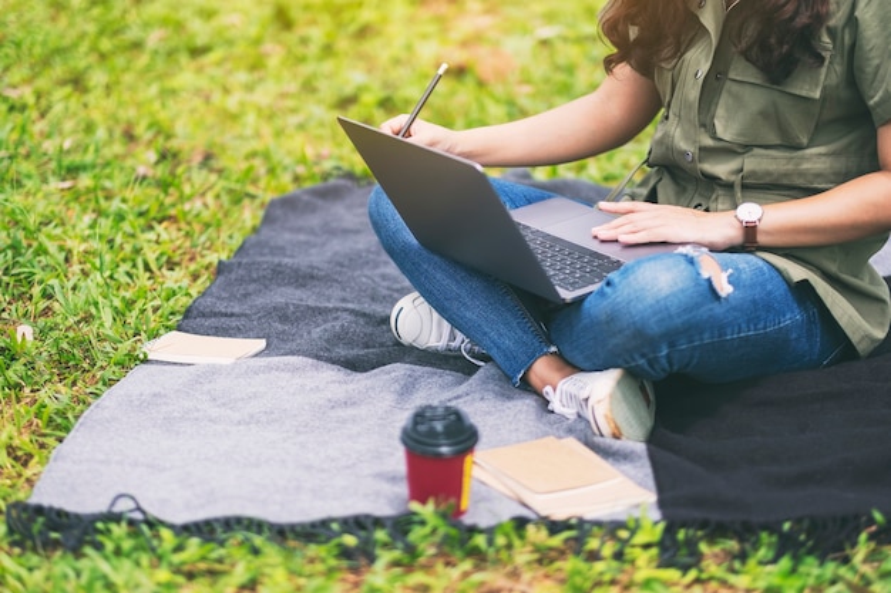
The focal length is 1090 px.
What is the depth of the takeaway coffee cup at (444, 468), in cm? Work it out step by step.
Edges: (454, 406), (454, 517)
True span ≈ 19.5 cm
Span in the image = 517 - 406 = 111 px
Distance = focal length · true span / span in the image = 1090 · 19.5 / 111 = 191.5 cm
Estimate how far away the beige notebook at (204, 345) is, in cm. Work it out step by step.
Edges: (145, 343), (262, 351)
True span ≈ 29.4 cm
Span in the image = √((262 - 145)² + (351 - 343)²) = 117 px
Distance = focal length · true span / span in the image = 1090 · 29.4 / 117 = 273.9 cm
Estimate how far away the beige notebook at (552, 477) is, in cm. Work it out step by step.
Edges: (474, 457), (655, 500)
True span ≈ 35.6 cm
Span in the image = √((655 - 474)² + (500 - 457)²) = 186 px
Distance = focal length · true span / span in the image = 1090 · 35.6 / 186 = 208.6 cm
